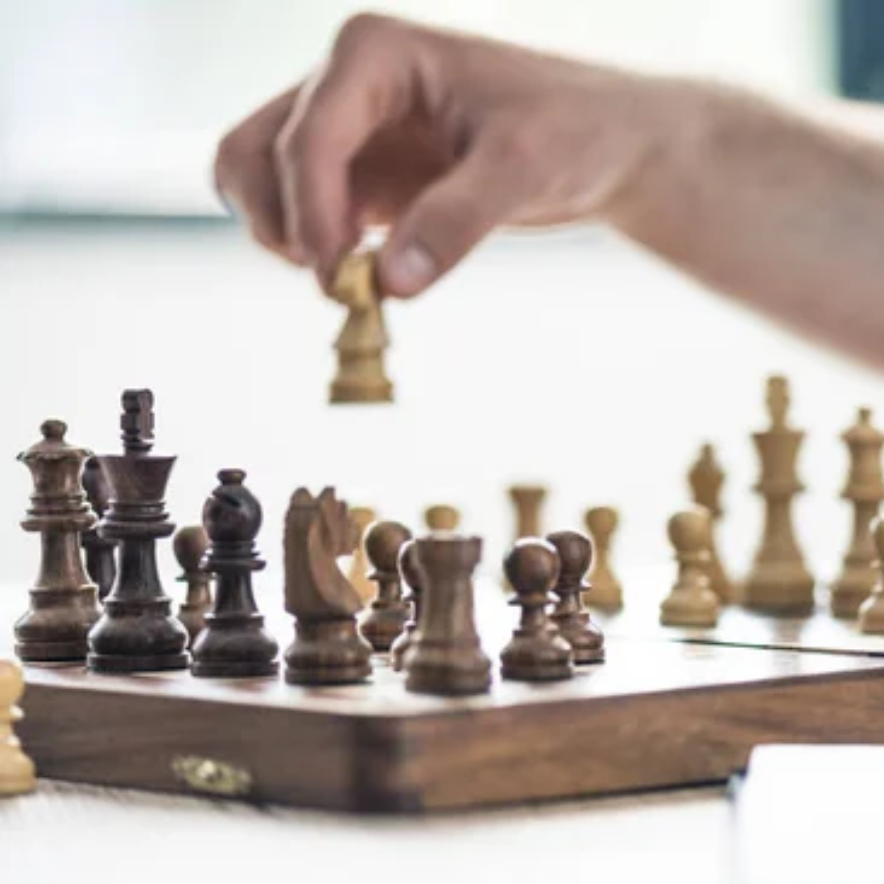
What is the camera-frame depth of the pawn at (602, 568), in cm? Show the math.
Opposite edges: (604, 505), (605, 614)
Real span across the line of sight ≈ 3.8 cm
Span in the image = √((605 - 604)² + (614 - 505)²) = 109 px
Focal length ≈ 3680 px
Depth = focal length · real span / span in the image = 3680 · 3.8 / 109 = 128.3 cm
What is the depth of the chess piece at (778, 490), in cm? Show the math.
Opposite edges: (784, 376), (769, 615)
Real span across the line of sight ≈ 8.8 cm
Span in the image = √((784 - 769)² + (615 - 376)²) = 239 px
Depth = focal length · real span / span in the image = 3680 · 8.8 / 239 = 135.5 cm
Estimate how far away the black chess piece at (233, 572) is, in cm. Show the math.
Opposite edges: (235, 469), (234, 678)
Real span across the line of sight ≈ 5.9 cm
Span in the image = √((235 - 234)² + (678 - 469)²) = 209 px
Depth = focal length · real span / span in the image = 3680 · 5.9 / 209 = 103.9 cm
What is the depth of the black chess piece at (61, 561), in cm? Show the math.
Opposite edges: (61, 421), (55, 662)
Real span across the line of sight ≈ 7.3 cm
Span in the image = √((61 - 55)² + (662 - 421)²) = 241 px
Depth = focal length · real span / span in the image = 3680 · 7.3 / 241 = 111.5 cm
